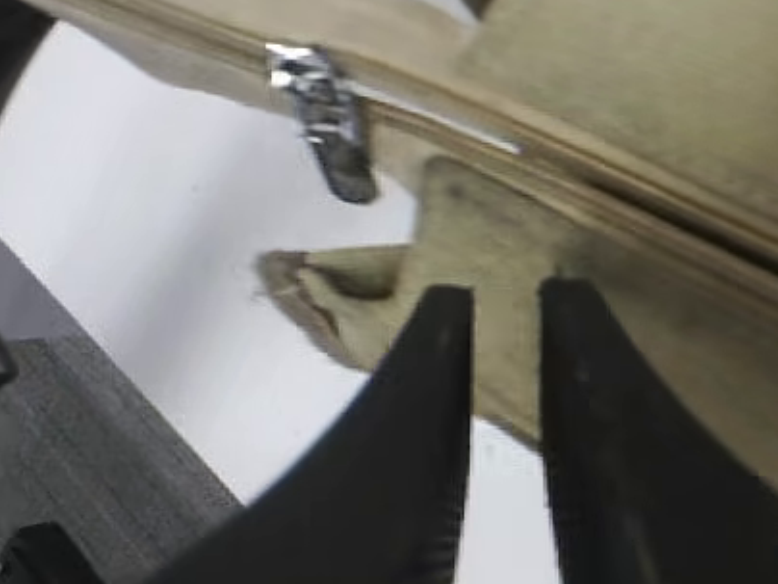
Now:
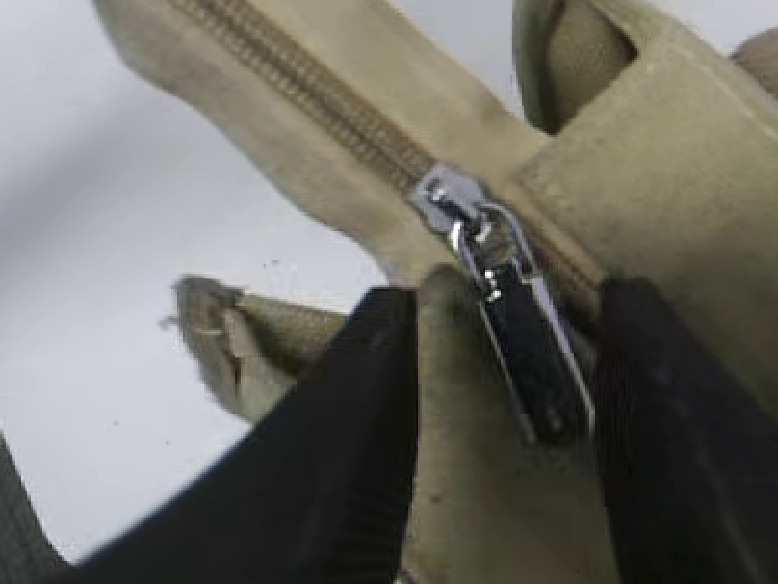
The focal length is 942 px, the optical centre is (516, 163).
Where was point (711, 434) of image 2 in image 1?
on the gripper
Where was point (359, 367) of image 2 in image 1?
on the gripper
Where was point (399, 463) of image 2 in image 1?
on the gripper
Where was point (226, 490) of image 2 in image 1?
on the gripper
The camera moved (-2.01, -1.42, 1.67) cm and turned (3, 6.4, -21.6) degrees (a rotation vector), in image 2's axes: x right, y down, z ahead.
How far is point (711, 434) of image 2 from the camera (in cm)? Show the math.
Match in image 1: it moves with the camera, so can't triangulate
Depth by eye ≈ 8.3 cm
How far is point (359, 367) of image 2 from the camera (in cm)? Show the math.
Match in image 1: it moves with the camera, so can't triangulate
Depth by eye ≈ 9.5 cm
